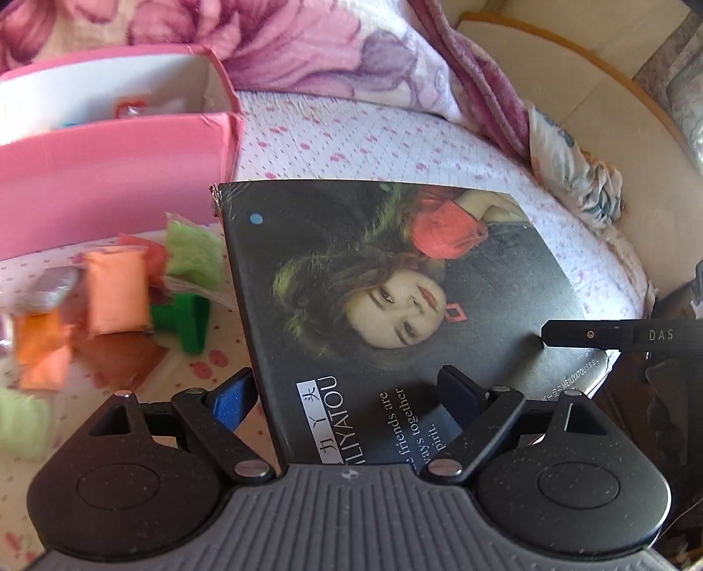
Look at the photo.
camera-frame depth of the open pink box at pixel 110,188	18.1 centimetres
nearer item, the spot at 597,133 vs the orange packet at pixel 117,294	The orange packet at pixel 117,294
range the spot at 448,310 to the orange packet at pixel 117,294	19.4 centimetres
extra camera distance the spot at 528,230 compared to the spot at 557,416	16.9 centimetres
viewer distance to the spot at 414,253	18.5 centimetres
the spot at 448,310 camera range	17.1 centimetres
